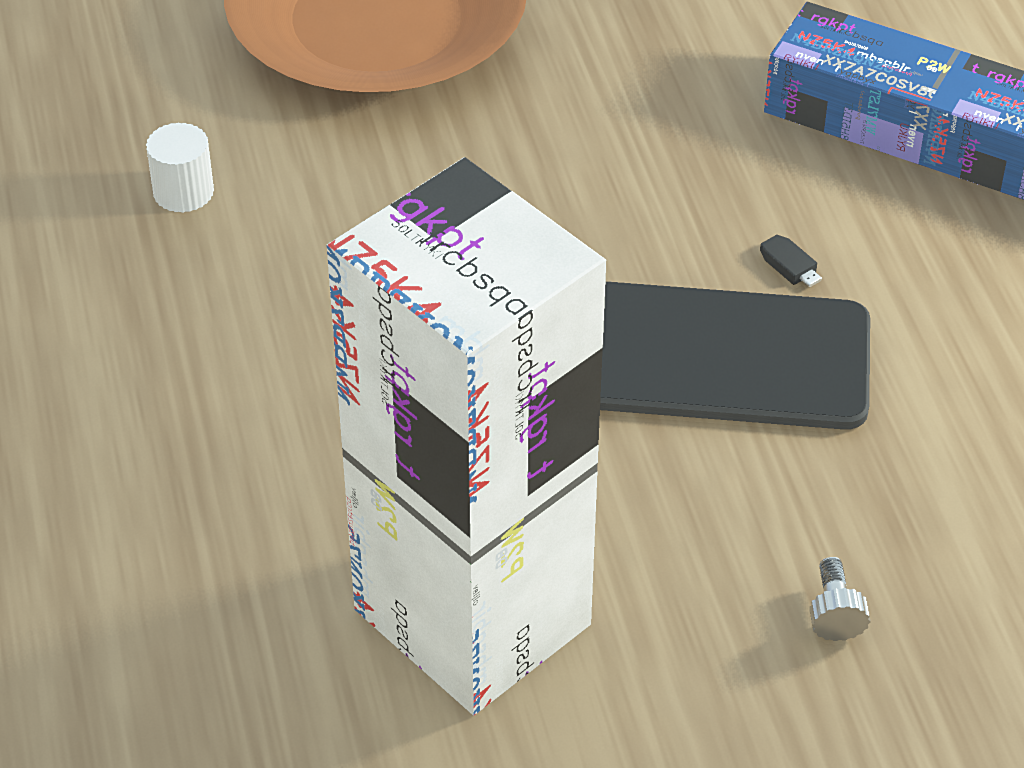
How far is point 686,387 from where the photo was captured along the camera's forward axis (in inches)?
43.64

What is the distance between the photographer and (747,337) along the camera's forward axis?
1.129 meters

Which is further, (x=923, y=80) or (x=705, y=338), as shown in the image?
(x=923, y=80)

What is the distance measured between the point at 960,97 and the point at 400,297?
17.20 inches

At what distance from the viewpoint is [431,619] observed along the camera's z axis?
3.213 ft

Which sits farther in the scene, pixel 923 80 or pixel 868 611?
pixel 923 80

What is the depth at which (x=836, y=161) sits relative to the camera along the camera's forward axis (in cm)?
122.0

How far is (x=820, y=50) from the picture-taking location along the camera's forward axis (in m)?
1.216

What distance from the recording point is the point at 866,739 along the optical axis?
992 millimetres

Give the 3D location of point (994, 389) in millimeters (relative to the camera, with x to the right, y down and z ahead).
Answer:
(219, 2, 1119)

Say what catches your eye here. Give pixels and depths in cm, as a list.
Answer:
- plug (790, 260): 116.4 cm
- bolt (838, 605): 100.8 cm

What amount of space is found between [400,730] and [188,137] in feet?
1.112

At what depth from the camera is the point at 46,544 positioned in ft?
3.473

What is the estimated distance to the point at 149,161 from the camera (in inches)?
46.60

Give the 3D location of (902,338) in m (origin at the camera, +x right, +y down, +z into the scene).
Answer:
(0.180, -0.021, 1.140)

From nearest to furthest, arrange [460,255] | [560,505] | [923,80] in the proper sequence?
[460,255] → [560,505] → [923,80]

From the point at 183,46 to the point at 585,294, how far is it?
473mm

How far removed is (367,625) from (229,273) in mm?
219
